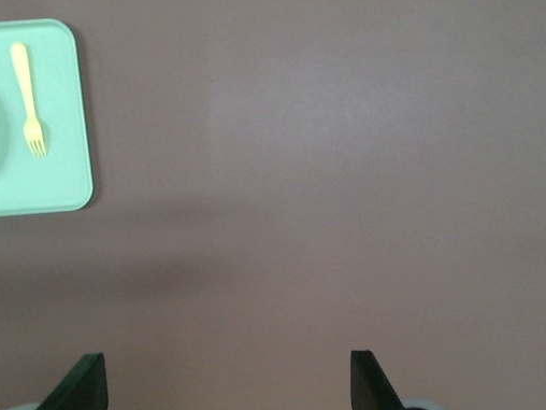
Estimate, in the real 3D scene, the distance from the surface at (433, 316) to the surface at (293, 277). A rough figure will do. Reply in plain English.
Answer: Roughly 228 mm in a straight line.
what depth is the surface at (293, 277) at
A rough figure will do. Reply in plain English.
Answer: Its depth is about 634 mm.
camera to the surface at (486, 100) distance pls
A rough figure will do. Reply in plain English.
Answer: It's roughly 613 mm from the lens.
